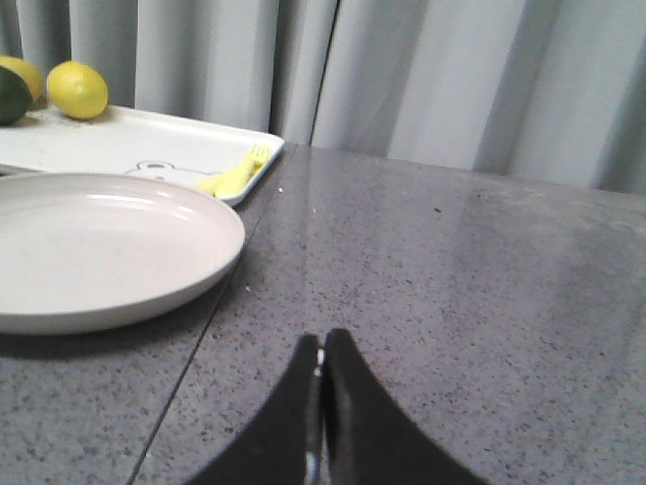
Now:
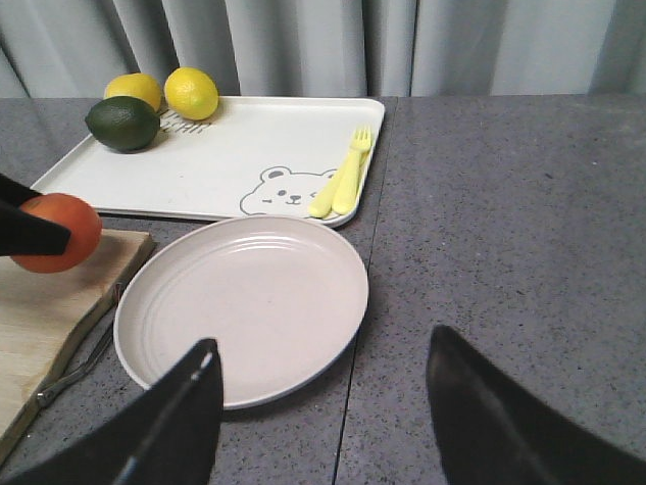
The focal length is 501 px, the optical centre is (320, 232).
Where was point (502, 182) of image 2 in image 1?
[394, 207]
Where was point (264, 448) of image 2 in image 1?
[62, 389]
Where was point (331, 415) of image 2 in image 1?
[169, 362]
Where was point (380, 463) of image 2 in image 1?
[227, 413]
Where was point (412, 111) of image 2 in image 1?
[311, 154]
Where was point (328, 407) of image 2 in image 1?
[167, 355]
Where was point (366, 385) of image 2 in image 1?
[224, 338]
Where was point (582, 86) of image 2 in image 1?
[466, 163]
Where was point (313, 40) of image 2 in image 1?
[222, 71]
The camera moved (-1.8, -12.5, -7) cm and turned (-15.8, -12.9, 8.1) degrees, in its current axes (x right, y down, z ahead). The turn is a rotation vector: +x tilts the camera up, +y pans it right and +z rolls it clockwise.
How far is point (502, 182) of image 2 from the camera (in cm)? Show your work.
In image 1: (394, 207)
Lens distortion: small
With the camera's turn undone = (394, 207) rotated by (15.8, 12.9, -8.1) degrees = (508, 36)
Disparity in y = 36 - 182 = -146 px
Pixels from centre = 36 - 232 = -196 px
Depth = (focal length * move down - pixels from centre * move ahead) / disparity = (501 * (-12.5) - (-196) * (-7)) / (-146) = (-6262.5 - 1372) / (-146) = -7634.5 / (-146) = 52.3 cm
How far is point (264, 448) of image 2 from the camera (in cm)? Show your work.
In image 1: (62, 389)
Lens distortion: small
With the camera's turn undone = (62, 389) rotated by (15.8, 12.9, -8.1) degrees = (213, 262)
Disparity in y = 262 - 448 = -186 px
Pixels from centre = 262 - 232 = 30 px
Depth = (focal length * move down - pixels from centre * move ahead) / disparity = (501 * (-12.5) - 30 * (-7)) / (-186) = (-6262.5 - (-210)) / (-186) = -6052.5 / (-186) = 32.5 cm
